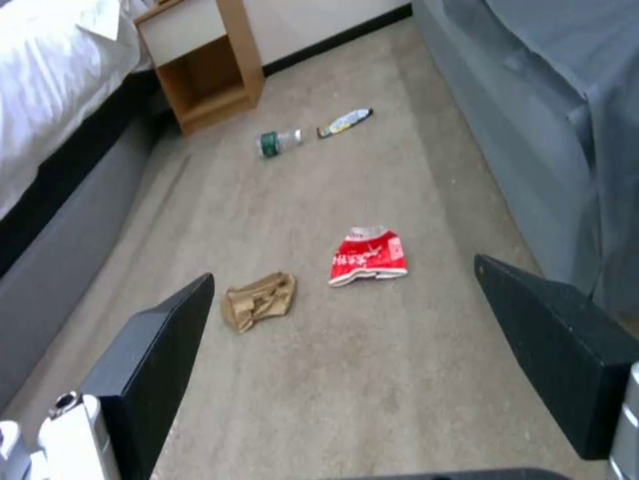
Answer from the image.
**So which is further, the spot at pixel (74, 266) or the spot at pixel (306, 306)? Answer in a sentence.**
Ranking the spot at pixel (74, 266) and the spot at pixel (306, 306) by depth, the farther comes out as the spot at pixel (74, 266).

**So which is further, the spot at pixel (182, 36) or the spot at pixel (373, 23)? Answer in a sentence.**
Ranking the spot at pixel (182, 36) and the spot at pixel (373, 23) by depth, the farther comes out as the spot at pixel (373, 23).

**So which is further, the spot at pixel (369, 72) or the spot at pixel (359, 305)? Answer in a sentence.**
Ranking the spot at pixel (369, 72) and the spot at pixel (359, 305) by depth, the farther comes out as the spot at pixel (369, 72).

**Guess how far the spot at pixel (426, 313) is from the lens. Answer in a sentence.**
Looking through the camera, the spot at pixel (426, 313) is about 60.0 cm away.

**I'm wondering how far the spot at pixel (369, 72) is from the spot at pixel (426, 313). Reply in plain English.**
Straight-line distance, the spot at pixel (426, 313) to the spot at pixel (369, 72): 99.7 cm.

